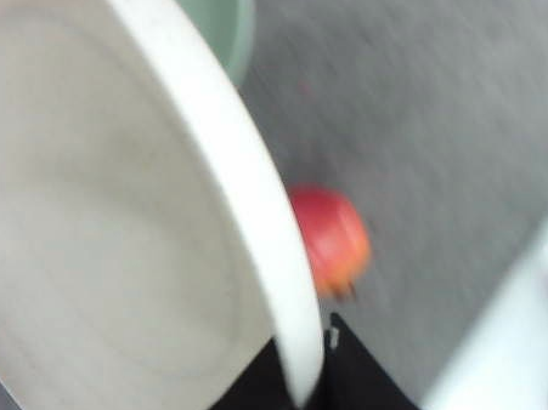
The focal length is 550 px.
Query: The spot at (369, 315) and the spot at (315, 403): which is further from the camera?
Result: The spot at (369, 315).
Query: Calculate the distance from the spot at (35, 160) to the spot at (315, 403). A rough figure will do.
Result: Around 0.10 m.
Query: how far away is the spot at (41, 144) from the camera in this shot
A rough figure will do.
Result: Around 0.15 m.
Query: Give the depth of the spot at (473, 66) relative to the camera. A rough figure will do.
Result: Around 0.54 m.
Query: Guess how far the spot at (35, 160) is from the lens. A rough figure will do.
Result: Around 0.16 m.
